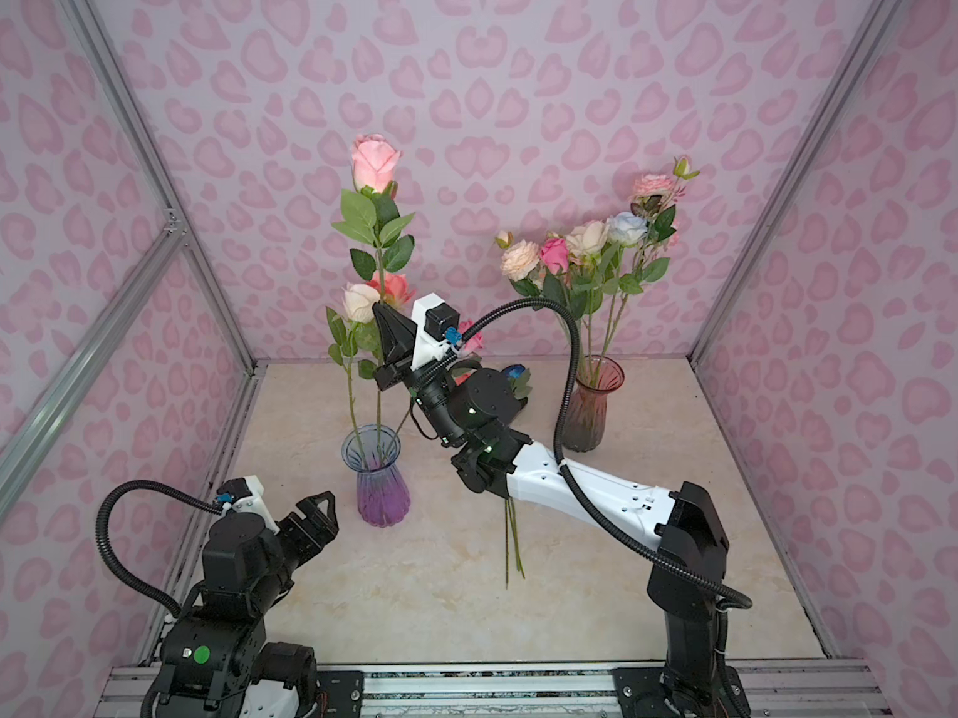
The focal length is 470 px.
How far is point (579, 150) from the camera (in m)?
0.879
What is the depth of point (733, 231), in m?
0.996
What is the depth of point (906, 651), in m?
0.710
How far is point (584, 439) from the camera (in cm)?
101.3
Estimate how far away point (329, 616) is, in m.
0.835
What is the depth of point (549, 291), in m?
0.836
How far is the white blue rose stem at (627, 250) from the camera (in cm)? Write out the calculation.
Edge pixels: (608, 219), (646, 282)
Physical size ≈ 13.4 cm
Size in the image = √((646 − 608)² + (282 − 219)²) = 74 px
Depth = focal length × physical size / size in the image = 470 × 13.4 / 74 = 85.1 cm
